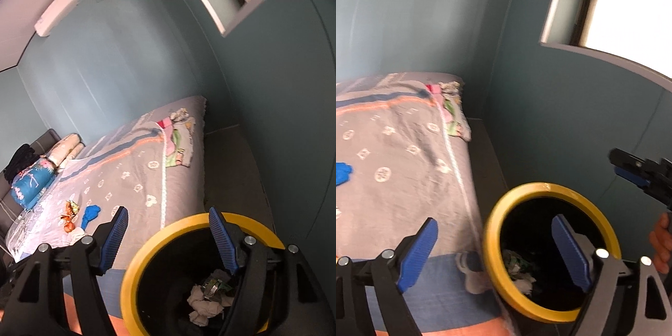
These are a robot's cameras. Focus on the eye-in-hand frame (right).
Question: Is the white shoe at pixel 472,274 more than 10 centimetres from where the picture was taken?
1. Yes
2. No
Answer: 1

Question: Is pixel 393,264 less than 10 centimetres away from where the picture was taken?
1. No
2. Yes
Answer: 2

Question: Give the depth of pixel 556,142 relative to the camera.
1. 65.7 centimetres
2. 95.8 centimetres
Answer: 1

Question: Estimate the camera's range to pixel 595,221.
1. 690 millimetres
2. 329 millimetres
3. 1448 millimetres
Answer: 2

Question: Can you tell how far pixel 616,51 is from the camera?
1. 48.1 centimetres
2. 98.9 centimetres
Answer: 1

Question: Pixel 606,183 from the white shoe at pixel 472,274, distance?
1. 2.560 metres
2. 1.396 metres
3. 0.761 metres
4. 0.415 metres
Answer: 4

